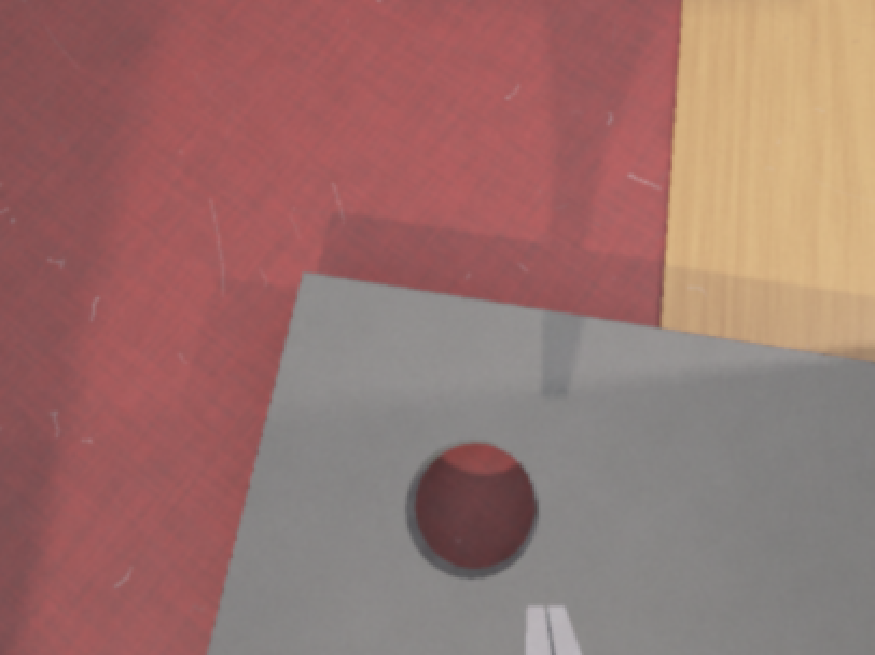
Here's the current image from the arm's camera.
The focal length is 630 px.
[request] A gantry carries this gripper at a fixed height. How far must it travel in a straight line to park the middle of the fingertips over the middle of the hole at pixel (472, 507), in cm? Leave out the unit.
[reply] 2.6
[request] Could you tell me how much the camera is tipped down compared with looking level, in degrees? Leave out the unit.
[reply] 76
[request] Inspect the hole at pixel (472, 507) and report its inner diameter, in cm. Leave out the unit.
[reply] 3.5
